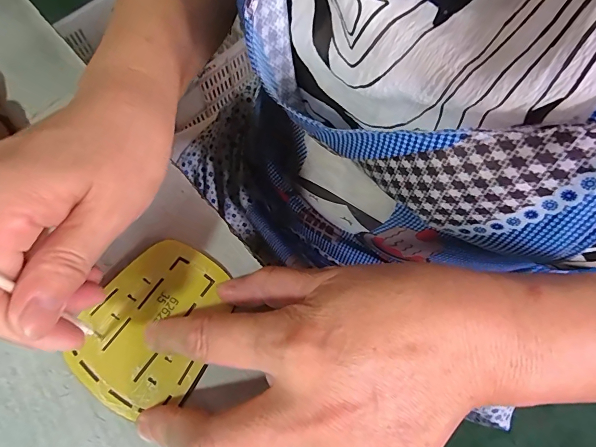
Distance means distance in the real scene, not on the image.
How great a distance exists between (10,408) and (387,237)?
0.782ft

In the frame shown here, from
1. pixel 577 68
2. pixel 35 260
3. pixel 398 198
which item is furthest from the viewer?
pixel 398 198

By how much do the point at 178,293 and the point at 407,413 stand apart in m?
0.125

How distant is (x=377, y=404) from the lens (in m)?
0.141

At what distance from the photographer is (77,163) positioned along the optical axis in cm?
14.7

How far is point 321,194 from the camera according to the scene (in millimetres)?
283

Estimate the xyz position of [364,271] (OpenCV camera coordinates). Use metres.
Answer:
(0.029, 0.021, 0.164)

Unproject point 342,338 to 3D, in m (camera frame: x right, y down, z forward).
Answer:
(0.017, 0.043, 0.141)

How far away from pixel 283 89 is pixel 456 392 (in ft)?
0.575

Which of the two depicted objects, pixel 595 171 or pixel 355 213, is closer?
pixel 595 171

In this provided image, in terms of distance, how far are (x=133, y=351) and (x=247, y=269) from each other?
0.231 feet

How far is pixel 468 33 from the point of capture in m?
0.147

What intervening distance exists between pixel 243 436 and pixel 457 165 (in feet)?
0.477

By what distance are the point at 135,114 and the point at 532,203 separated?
180 millimetres

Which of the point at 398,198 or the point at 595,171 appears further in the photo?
the point at 398,198

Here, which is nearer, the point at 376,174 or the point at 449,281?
the point at 449,281

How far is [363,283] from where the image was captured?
0.155m

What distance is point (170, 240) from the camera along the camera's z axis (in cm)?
21.1

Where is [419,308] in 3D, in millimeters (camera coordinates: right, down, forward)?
(47, 33, 149)

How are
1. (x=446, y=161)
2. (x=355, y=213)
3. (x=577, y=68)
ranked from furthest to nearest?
(x=355, y=213)
(x=446, y=161)
(x=577, y=68)

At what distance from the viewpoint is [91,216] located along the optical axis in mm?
155

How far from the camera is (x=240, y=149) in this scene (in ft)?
1.448

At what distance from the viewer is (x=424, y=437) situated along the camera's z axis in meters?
0.149
